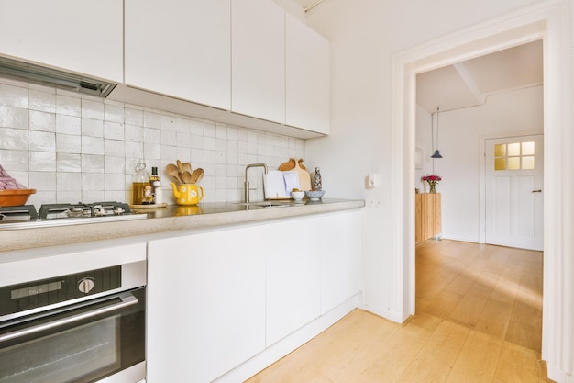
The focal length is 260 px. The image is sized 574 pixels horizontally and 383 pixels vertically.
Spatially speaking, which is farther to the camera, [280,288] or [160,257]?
[280,288]

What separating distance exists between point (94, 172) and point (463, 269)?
3.85 metres

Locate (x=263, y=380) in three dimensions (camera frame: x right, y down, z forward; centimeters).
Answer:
(-12, 100, 136)

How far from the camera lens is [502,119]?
178 inches

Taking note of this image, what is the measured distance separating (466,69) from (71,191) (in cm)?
448

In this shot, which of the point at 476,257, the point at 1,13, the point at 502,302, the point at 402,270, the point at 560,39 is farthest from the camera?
the point at 476,257

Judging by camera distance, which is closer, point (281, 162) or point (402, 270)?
point (402, 270)

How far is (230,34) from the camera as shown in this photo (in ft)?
5.15

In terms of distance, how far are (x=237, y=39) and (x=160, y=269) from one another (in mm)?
1405

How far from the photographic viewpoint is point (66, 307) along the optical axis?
32.9 inches

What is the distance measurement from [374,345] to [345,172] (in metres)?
1.30

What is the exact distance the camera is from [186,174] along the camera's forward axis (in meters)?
1.65

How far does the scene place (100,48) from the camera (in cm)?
112

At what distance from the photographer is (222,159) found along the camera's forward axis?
190cm

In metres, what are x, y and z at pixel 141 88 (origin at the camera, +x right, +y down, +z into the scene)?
(-0.71, -0.50, 1.25)

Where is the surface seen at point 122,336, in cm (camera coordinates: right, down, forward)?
(-61, 53, 95)

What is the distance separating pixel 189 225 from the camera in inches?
41.9

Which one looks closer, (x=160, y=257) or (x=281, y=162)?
(x=160, y=257)

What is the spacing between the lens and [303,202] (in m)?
1.93

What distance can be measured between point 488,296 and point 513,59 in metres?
2.92

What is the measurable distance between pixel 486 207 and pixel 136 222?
18.4 ft

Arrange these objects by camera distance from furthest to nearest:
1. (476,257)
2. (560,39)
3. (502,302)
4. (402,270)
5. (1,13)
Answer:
(476,257)
(502,302)
(402,270)
(560,39)
(1,13)

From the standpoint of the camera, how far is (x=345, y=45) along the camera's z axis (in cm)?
222
